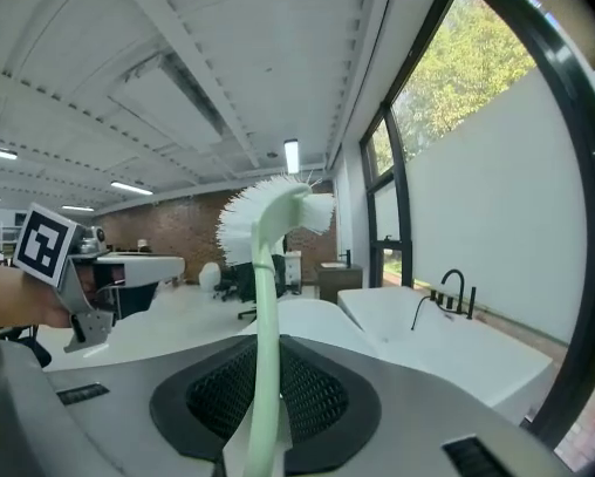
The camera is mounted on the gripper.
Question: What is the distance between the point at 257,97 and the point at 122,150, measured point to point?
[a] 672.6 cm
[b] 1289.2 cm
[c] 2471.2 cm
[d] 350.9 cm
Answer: [d] 350.9 cm

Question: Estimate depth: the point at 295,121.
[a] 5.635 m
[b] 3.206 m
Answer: [b] 3.206 m

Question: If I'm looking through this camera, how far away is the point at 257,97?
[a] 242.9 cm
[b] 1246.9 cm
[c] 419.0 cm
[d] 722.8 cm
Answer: [a] 242.9 cm

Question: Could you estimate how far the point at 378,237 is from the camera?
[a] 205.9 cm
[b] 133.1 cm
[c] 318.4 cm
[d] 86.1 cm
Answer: [c] 318.4 cm

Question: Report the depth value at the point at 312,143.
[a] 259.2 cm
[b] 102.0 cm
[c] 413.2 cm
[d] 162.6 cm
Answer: [c] 413.2 cm

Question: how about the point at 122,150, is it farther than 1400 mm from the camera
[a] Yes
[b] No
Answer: [a] Yes

